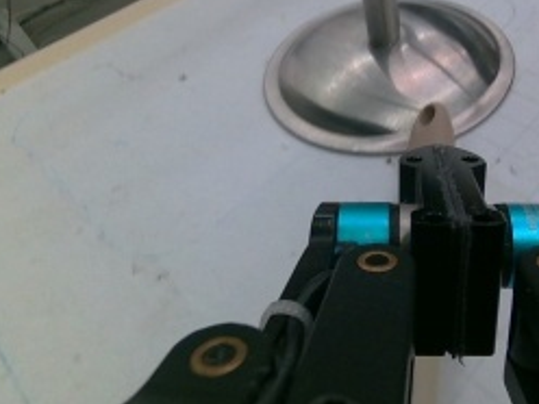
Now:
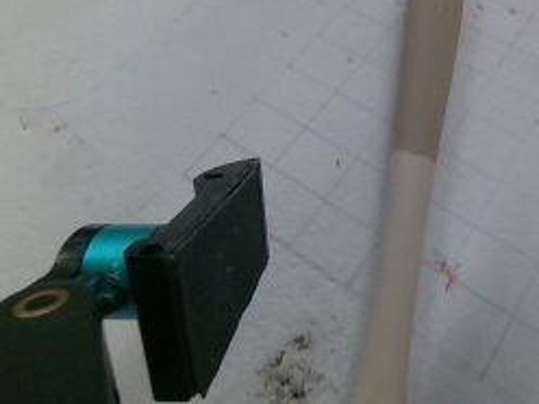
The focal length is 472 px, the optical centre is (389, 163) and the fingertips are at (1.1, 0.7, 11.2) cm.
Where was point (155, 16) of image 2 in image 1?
[253, 177]
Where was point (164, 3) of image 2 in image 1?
[262, 165]
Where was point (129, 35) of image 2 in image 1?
[229, 193]
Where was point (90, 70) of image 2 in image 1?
[194, 223]
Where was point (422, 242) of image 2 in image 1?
out of view
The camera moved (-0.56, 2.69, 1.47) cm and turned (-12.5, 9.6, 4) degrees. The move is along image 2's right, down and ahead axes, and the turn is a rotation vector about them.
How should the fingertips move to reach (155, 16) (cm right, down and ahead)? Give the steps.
In image 1: (253, 177)
Lens distortion: small
Corrected for the turn = (253, 177) rotated by (12.5, -9.6, -4) degrees = (157, 84)
Shift in y = 84 - 16 = 68 px
Pixels from centre = 84 - 163 = -79 px
Depth = (focal length · move down - pixels from centre · move ahead) / shift = (472 · 2.69 - (-79) · 1.47) / 68 = (1269.68 - (-116.13)) / 68 = 1385.81 / 68 = 20.4 cm
Right of the camera = (x - centre x) · depth / focal length = (155 - 389) · 20.4 / 472 = -10.1 cm
Down from the camera = (y - centre y) · depth / focal length = (16 - 163) · 20.4 / 472 = -6.4 cm
From the fingertips = (right, down, depth) - fingertips = (-10.1, -6.4, 20.4) - (1.1, 0.7, 11.2) = (-11.2, -7.1, 9.2) cm
Between the fingers? no
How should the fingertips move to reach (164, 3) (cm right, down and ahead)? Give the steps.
In image 1: (262, 165)
Lens distortion: small
Corrected for the turn = (262, 165) rotated by (12.5, -9.6, -4) degrees = (165, 70)
Shift in y = 70 - 3 = 67 px
Pixels from centre = 70 - 163 = -93 px
Depth = (focal length · move down - pixels from centre · move ahead) / shift = (472 · 2.69 - (-93) · 1.47) / 67 = (1269.68 - (-136.71)) / 67 = 1406.39 / 67 = 21.0 cm
Right of the camera = (x - centre x) · depth / focal length = (164 - 389) · 21.0 / 472 = -10.0 cm
Down from the camera = (y - centre y) · depth / focal length = (3 - 163) · 21.0 / 472 = -7.1 cm
From the fingertips = (right, down, depth) - fingertips = (-10.0, -7.1, 21.0) - (1.1, 0.7, 11.2) = (-11.1, -7.8, 9.8) cm
Between the fingers? no
